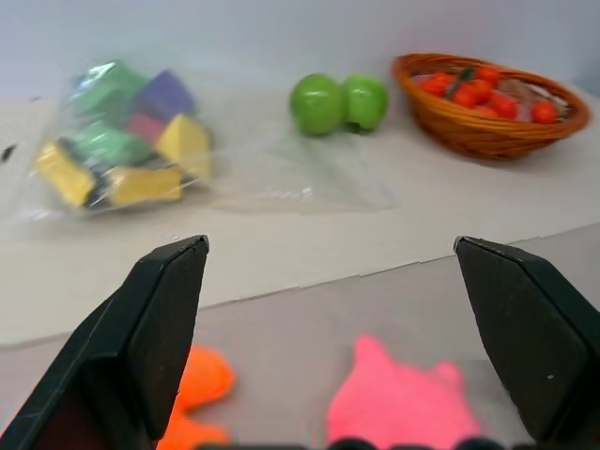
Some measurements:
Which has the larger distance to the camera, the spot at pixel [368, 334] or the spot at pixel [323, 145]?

the spot at pixel [323, 145]

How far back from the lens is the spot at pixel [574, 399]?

0.061 m

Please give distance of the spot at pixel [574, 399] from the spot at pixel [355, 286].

0.247 m

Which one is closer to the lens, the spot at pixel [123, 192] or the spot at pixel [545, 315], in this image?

the spot at pixel [545, 315]

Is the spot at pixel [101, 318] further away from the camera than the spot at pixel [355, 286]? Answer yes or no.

no

